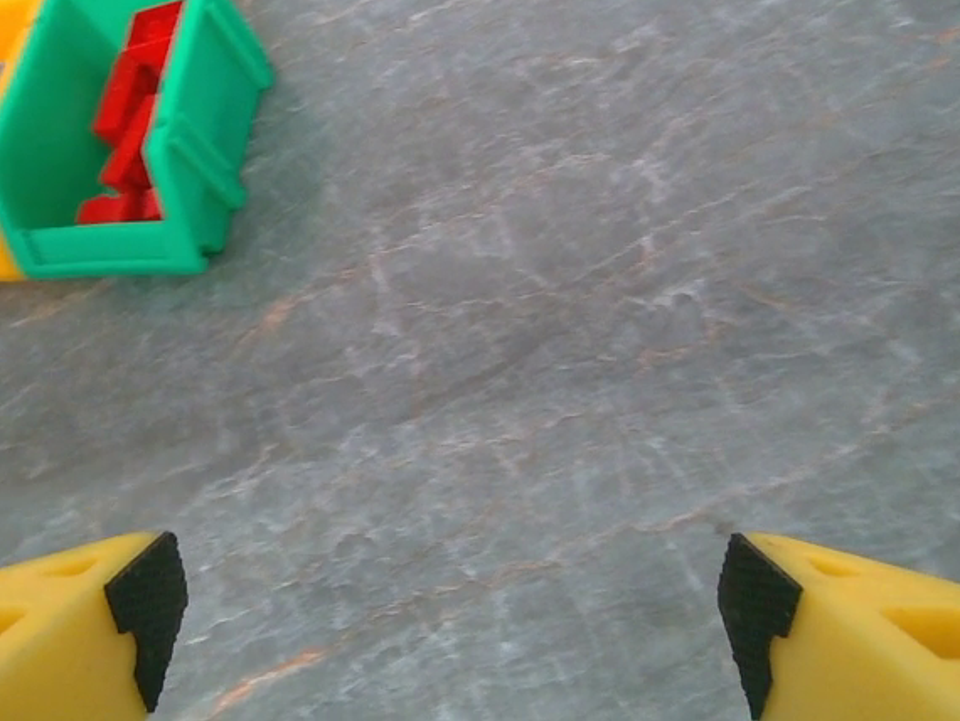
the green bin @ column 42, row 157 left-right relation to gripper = Left.
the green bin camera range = 0.38 meters.
